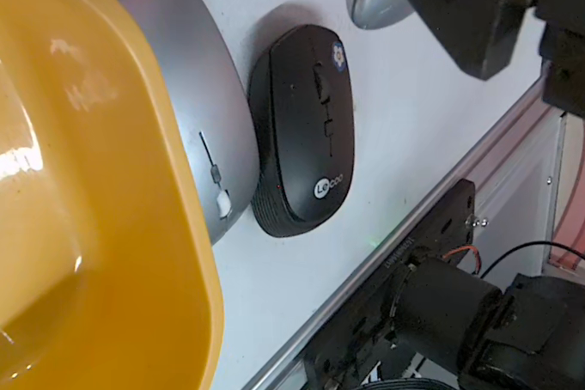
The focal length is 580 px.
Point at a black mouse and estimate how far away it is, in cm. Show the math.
Location: (301, 73)
Edges: (300, 27), (303, 231)
Span in the image = sqrt((303 - 300)^2 + (231 - 27)^2) = 204 px
Actual span ≈ 8.9 cm
Depth = focal length * actual span / span in the image = 580 * 8.9 / 204 = 25.3 cm
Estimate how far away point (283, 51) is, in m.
0.249
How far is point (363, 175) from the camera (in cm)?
34.7
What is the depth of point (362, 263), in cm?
38.1
